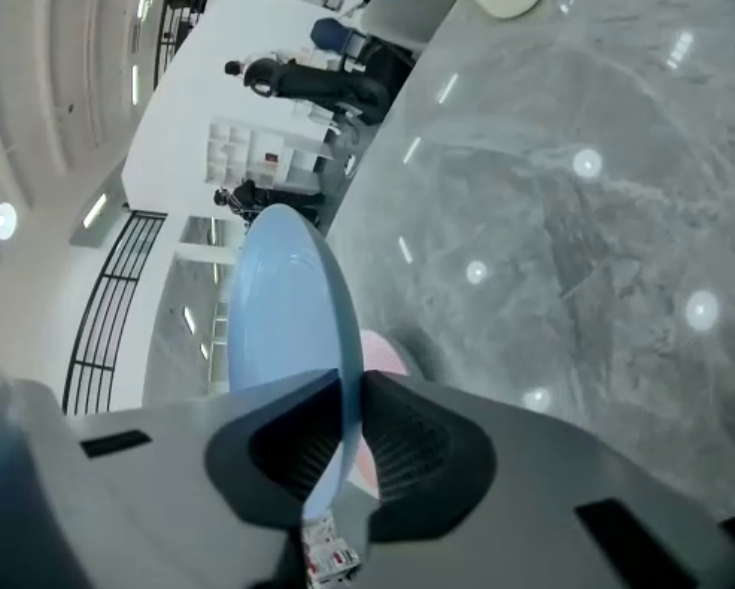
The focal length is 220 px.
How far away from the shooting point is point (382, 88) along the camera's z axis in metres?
0.814

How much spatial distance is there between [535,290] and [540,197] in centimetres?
8.7

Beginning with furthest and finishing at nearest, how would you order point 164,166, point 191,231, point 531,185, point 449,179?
point 191,231
point 164,166
point 449,179
point 531,185

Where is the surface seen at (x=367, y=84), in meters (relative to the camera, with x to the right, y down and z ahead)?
(0.013, -1.010, 0.798)

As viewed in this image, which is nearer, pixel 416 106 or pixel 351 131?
pixel 416 106

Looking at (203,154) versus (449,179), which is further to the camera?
(203,154)

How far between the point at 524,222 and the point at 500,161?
0.245 feet

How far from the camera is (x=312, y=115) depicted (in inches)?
98.28

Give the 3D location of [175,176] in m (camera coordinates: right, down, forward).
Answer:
(-3.256, -1.881, 2.665)

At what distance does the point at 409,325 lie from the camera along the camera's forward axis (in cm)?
34.2

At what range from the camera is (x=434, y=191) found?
11.25 inches

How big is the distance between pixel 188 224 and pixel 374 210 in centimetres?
492.8

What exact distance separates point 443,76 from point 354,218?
1.119 ft

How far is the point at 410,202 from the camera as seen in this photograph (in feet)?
1.081

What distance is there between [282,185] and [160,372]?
148.78 inches

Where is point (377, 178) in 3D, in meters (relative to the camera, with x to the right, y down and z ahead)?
(0.023, -0.233, 0.409)

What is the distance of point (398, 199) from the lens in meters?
0.357

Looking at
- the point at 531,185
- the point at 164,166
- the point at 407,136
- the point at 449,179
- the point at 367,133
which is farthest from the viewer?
the point at 164,166

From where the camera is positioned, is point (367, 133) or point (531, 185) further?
point (367, 133)

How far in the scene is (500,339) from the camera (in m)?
0.217

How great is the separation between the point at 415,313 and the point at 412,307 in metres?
0.010

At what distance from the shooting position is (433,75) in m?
0.246

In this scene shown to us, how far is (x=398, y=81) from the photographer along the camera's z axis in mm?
801
